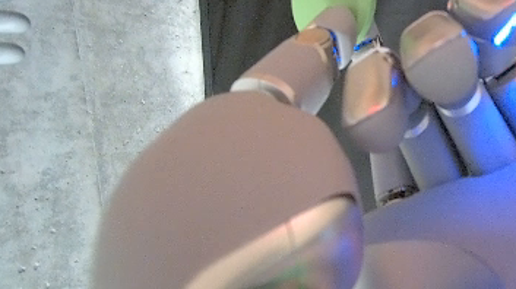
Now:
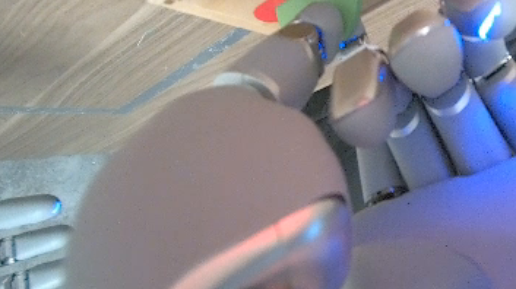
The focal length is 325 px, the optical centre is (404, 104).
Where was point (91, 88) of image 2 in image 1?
out of view
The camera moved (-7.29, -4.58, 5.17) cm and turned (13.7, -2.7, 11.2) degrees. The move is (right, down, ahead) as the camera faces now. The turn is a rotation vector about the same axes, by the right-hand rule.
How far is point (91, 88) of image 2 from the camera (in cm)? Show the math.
Match in image 1: out of view, so can't triangulate
Estimated depth ≈ 36.0 cm
